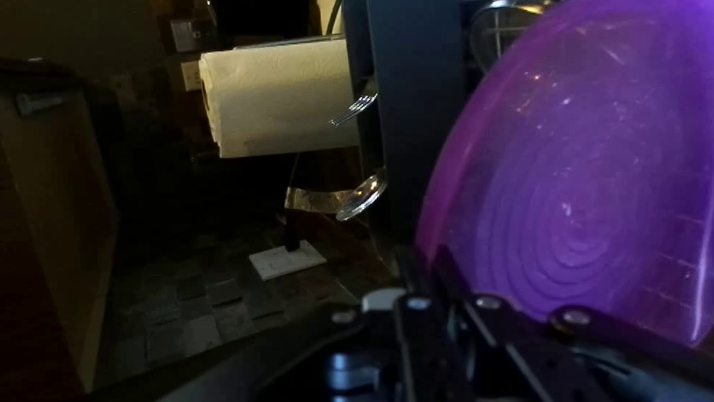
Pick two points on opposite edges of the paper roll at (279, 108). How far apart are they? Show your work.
Physical size ≈ 13.4 cm
Edge pixels: (272, 45), (284, 152)
Apparent size = sqrt((284 - 272)^2 + (152 - 45)^2) = 108 px
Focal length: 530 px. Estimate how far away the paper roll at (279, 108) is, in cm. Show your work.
Distance = focal length * physical size / apparent size = 530 * 13.4 / 108 = 65.8 cm
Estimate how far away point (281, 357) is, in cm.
10.4
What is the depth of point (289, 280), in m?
0.885
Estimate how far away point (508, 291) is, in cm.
19.2
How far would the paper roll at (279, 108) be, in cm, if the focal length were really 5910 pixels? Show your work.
Distance = focal length * physical size / apparent size = 5910 * 13.4 / 108 = 733.3 cm
